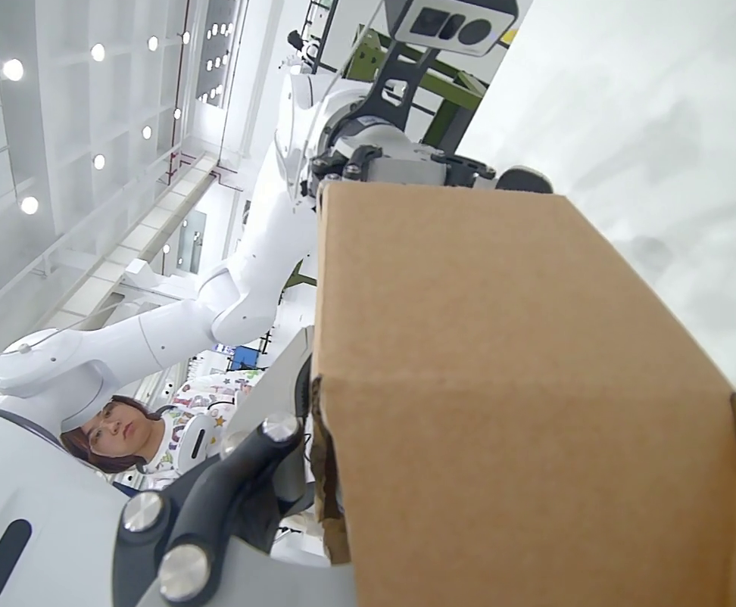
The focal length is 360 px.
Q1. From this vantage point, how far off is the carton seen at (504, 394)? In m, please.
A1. 0.062 meters

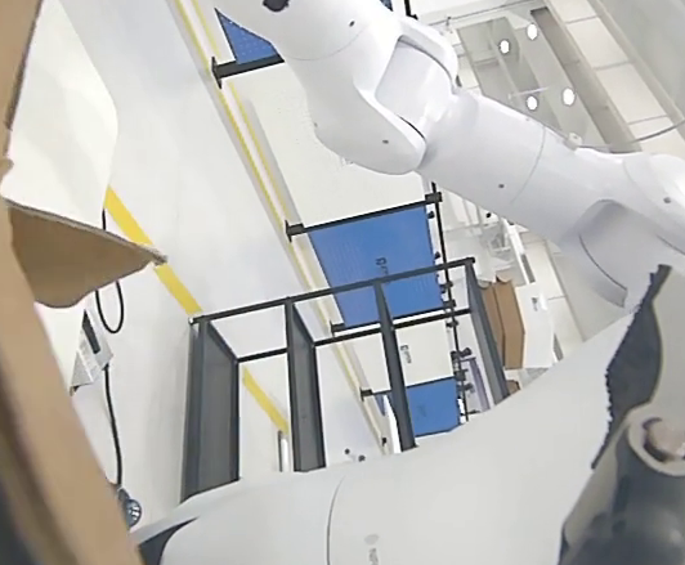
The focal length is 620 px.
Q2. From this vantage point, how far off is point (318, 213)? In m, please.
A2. 4.011 meters

